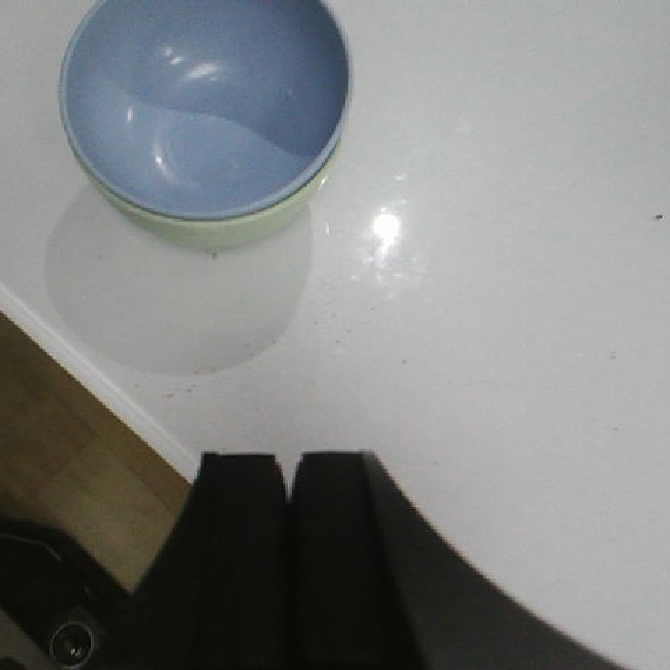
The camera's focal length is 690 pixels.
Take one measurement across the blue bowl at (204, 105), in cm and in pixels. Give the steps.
Actual span: about 13.1 cm
Edge pixels: (62, 110), (344, 110)
Apparent span = 344 - 62 = 282 px
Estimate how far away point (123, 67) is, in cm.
35.2
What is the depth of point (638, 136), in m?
0.41
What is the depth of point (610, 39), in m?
0.44
